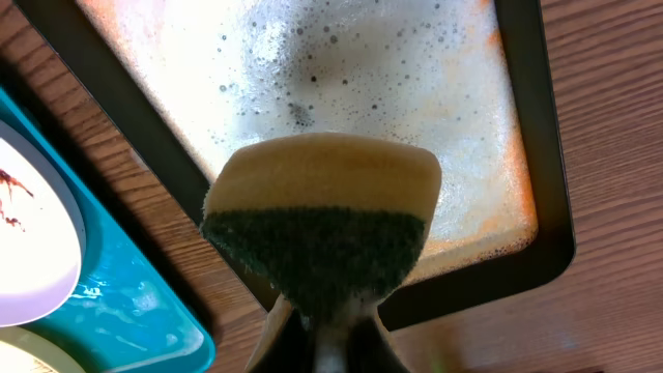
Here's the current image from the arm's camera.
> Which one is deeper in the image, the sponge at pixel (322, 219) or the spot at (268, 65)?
spot at (268, 65)
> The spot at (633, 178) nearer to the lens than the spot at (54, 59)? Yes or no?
No
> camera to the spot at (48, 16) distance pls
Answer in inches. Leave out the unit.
5.7
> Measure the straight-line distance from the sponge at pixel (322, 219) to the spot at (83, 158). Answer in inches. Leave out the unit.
8.1
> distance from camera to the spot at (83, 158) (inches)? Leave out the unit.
8.2
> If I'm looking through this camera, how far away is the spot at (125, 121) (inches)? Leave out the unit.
6.3
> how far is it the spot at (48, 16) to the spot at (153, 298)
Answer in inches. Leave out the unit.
8.0
